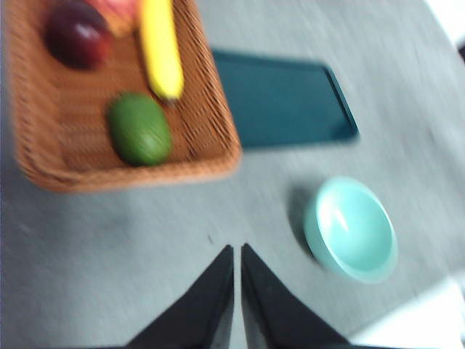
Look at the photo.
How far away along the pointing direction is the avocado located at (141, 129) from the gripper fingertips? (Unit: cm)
19 cm

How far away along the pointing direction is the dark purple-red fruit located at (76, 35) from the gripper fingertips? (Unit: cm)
24 cm

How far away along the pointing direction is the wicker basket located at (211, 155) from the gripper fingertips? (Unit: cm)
24 cm

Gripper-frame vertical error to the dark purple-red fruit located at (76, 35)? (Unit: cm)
up: 8 cm

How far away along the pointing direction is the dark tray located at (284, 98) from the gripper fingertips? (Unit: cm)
42 cm

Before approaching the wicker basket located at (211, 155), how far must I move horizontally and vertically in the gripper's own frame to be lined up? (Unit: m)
left: 0.03 m and down: 0.04 m

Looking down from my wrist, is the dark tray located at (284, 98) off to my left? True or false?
false

